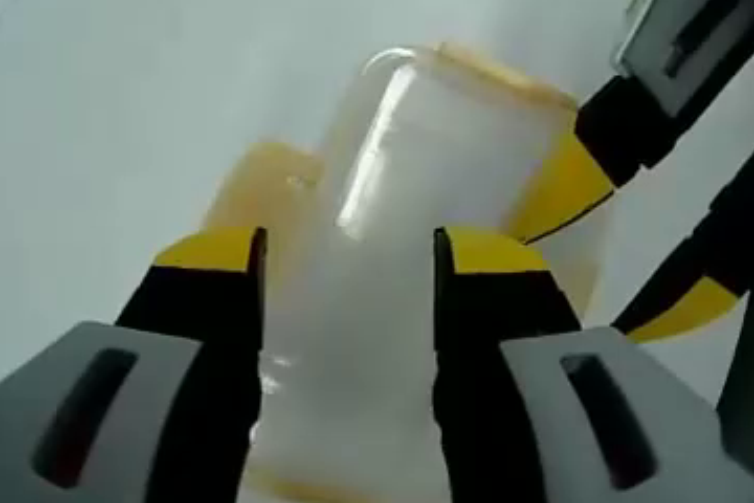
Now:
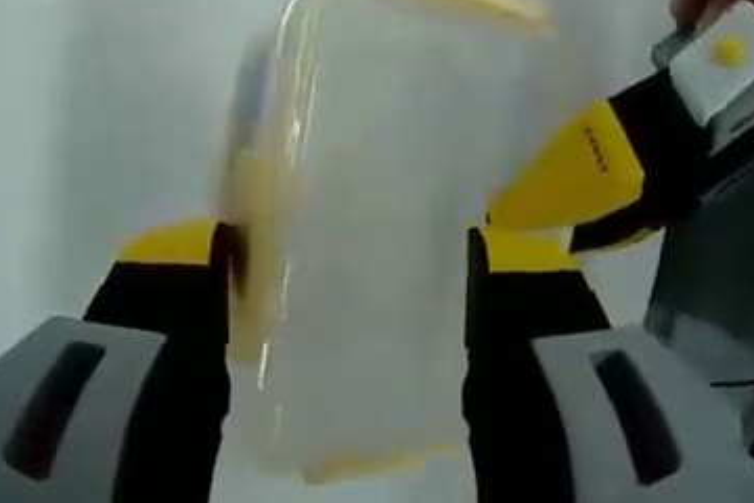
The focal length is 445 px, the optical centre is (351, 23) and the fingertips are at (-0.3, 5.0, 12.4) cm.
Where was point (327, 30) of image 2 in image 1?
[379, 88]
